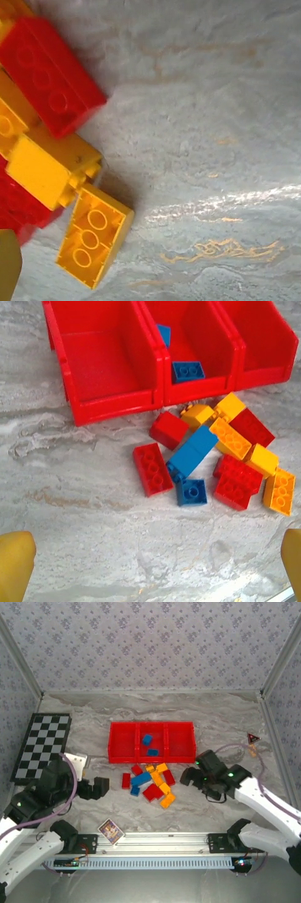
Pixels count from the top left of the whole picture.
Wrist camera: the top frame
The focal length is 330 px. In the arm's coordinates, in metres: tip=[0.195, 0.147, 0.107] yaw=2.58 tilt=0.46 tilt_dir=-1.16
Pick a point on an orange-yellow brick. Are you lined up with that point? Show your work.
Orange-yellow brick: at (94, 233)
Where the gripper would land: (246, 153)
Offset right in the image ≈ -0.085 m
Offset up in the image ≈ -0.051 m
Image right, in the arm's axes = (cos(yaw), sin(yaw)) = (cos(2.58), sin(2.58)) = (-0.846, 0.533)
Image up, in the arm's axes = (-sin(yaw), cos(yaw)) = (-0.533, -0.846)
Move = offset right · image right + offset up · image up = -0.085 · (-0.846, 0.533) + (-0.051) · (-0.533, -0.846) = (0.099, -0.002) m
New position = tip + move = (0.195, 0.147) + (0.099, -0.002) = (0.294, 0.145) m
Length of the move = √(0.099² + (-0.002)²) = 0.099 m
Lined up (within 0.02 m)? 0.099 ≥ 0.02, so no
